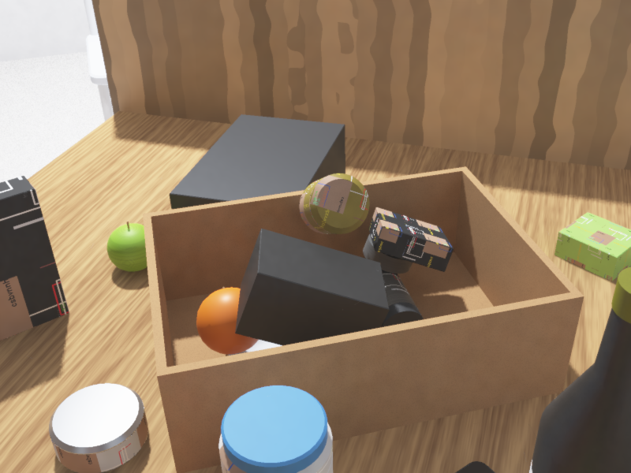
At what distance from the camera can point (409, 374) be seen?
64.8 cm

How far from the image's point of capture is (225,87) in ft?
4.049

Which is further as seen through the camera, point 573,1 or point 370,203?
point 573,1

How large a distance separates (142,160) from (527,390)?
0.723 metres

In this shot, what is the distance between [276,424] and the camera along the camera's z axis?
526mm

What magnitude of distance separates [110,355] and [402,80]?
24.57 inches

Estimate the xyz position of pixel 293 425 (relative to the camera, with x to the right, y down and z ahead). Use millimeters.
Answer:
(-16, 138, 525)

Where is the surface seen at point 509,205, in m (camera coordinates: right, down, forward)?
(0.274, -0.044, 1.014)

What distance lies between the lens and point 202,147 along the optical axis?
1.197 meters

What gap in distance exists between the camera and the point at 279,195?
816mm

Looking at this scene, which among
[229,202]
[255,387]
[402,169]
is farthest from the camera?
[402,169]

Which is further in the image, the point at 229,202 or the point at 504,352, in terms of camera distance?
the point at 229,202

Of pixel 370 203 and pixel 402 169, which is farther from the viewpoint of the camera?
pixel 402 169

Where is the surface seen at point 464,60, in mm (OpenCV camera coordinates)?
(224, -264, 1080)

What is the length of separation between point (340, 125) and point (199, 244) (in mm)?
321

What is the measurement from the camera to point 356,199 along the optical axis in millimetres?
725

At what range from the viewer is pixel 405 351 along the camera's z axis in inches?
24.85

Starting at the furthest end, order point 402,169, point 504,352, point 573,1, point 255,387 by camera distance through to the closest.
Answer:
point 402,169 > point 573,1 > point 504,352 > point 255,387

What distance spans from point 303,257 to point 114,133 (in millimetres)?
697

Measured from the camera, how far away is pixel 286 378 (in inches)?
24.18

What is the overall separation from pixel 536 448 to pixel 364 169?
714mm

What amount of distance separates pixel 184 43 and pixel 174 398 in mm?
777

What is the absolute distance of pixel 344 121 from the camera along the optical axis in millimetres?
1198
